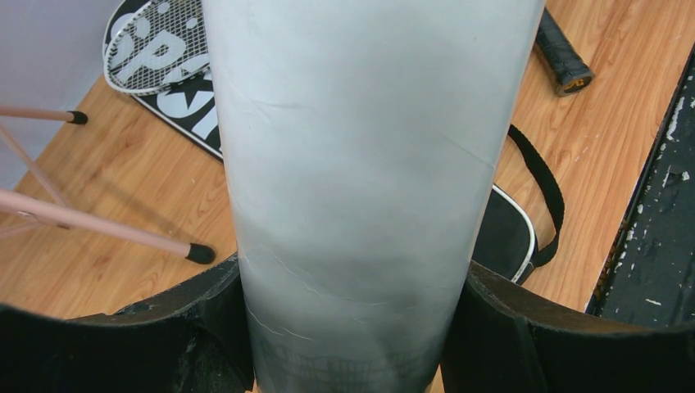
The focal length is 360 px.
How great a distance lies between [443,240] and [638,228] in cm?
28.5

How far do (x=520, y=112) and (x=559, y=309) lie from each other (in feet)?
0.979

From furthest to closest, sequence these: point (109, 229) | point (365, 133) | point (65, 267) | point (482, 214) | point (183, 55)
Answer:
point (183, 55)
point (65, 267)
point (109, 229)
point (482, 214)
point (365, 133)

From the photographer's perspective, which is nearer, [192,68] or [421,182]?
[421,182]

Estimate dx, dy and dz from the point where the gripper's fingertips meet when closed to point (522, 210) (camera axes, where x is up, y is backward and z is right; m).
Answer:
(0.010, -0.130, 0.135)

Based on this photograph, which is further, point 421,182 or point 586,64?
point 586,64

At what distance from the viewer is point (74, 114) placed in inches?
19.93

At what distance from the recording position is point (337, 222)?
0.220ft

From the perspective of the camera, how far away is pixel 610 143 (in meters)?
0.299

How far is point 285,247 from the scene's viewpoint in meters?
0.073

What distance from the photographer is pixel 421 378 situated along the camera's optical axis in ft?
0.322

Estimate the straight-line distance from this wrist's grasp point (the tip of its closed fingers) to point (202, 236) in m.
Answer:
0.291

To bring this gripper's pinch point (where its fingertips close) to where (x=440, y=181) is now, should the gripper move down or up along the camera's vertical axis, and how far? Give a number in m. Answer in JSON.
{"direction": "up", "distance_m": 0.021}

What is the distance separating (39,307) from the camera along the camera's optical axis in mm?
421

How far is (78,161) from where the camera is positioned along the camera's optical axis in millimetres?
495

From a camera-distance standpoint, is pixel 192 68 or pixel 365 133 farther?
pixel 192 68

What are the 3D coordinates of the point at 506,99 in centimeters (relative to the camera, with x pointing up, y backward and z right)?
(1.9, -6.6, 2.8)

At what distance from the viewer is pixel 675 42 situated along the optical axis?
0.313m

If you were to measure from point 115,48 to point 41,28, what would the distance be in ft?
0.290

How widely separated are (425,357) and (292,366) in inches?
1.38

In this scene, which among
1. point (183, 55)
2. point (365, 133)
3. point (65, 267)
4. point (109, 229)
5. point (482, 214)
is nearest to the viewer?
point (365, 133)

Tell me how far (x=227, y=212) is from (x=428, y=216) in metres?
0.358

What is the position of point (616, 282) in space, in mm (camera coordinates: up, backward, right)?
(-63, -264, 198)

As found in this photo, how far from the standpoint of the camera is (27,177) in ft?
1.699

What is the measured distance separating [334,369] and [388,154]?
0.188ft

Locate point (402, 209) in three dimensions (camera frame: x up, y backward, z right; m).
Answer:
(-0.002, -0.066, 0.009)

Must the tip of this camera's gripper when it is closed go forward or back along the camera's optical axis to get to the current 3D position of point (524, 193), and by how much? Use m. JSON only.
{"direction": "forward", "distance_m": 0.156}
